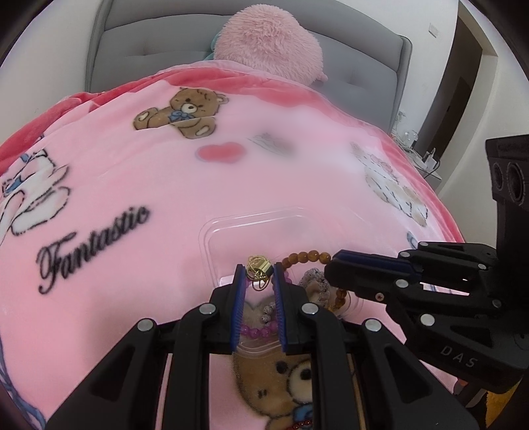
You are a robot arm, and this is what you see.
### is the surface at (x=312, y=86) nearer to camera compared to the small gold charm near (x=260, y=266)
No

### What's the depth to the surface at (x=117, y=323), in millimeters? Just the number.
126

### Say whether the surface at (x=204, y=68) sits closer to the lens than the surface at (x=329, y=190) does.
No

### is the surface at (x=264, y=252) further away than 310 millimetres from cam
No

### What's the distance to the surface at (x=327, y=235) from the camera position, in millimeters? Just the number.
246

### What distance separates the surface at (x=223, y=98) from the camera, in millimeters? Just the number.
427

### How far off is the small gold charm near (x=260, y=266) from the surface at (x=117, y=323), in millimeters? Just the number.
136

